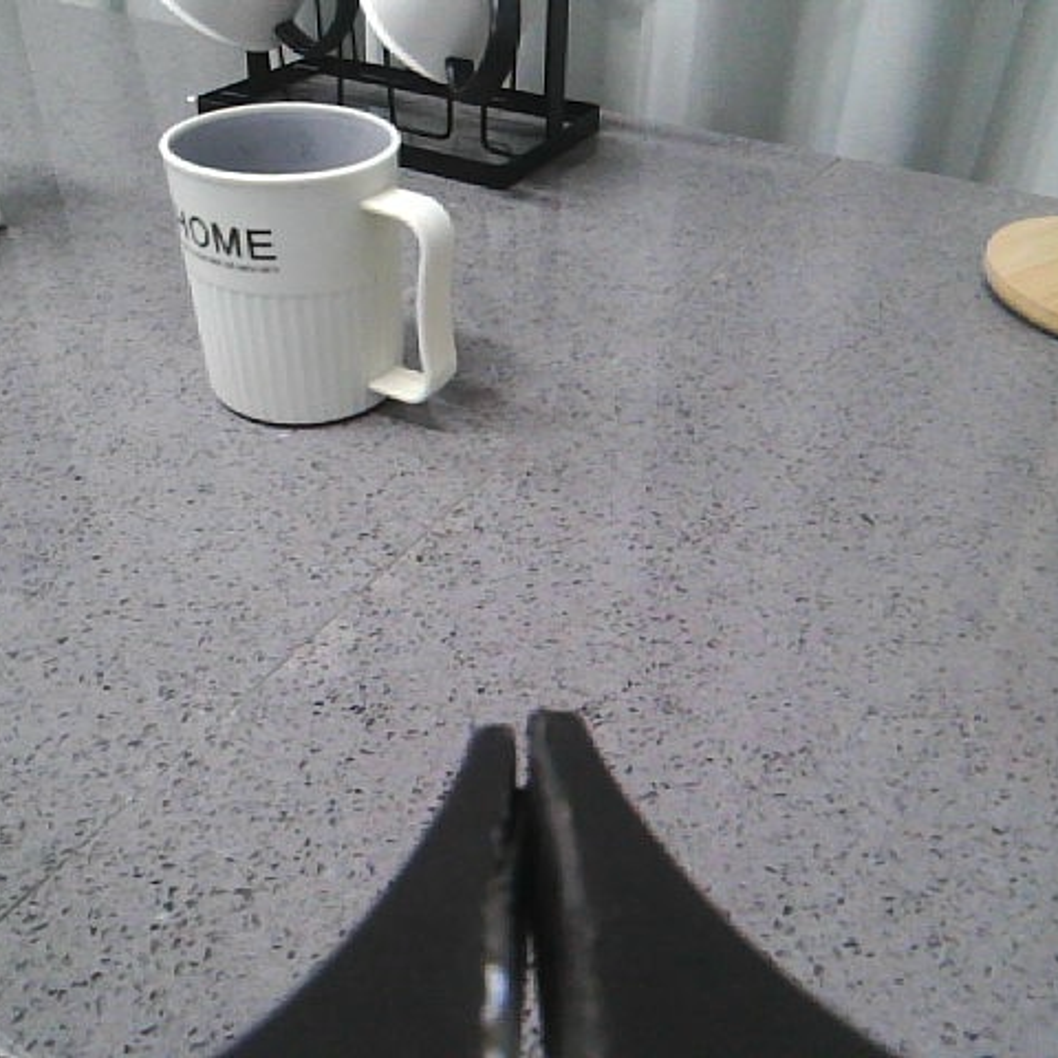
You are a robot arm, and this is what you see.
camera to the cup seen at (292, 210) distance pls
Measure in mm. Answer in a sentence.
Seen from the camera, the cup seen at (292, 210) lies at a depth of 338 mm.

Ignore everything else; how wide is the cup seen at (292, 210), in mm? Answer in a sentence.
A gripper closing on the cup seen at (292, 210) needs an opening of about 93 mm.

